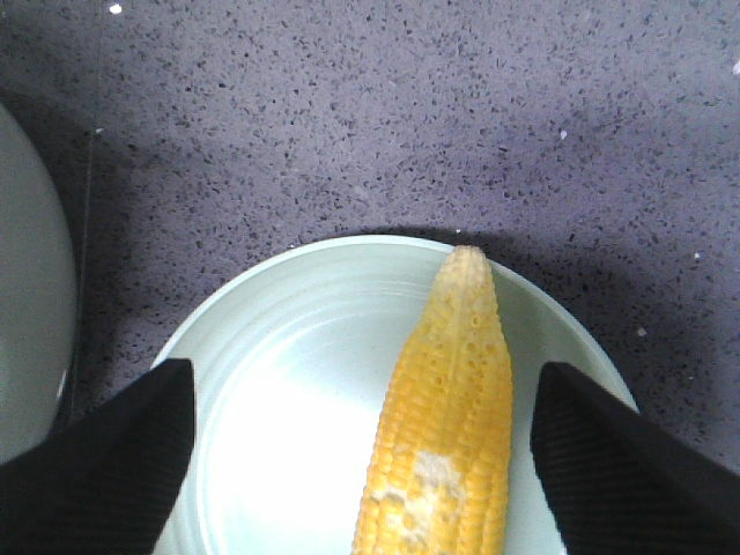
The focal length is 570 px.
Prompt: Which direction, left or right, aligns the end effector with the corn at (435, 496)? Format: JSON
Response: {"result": "right"}

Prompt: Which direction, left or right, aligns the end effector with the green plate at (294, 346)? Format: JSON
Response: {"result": "left"}

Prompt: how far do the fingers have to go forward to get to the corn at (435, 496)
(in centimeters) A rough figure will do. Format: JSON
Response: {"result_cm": 2}

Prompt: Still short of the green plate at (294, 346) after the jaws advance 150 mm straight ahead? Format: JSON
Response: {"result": false}

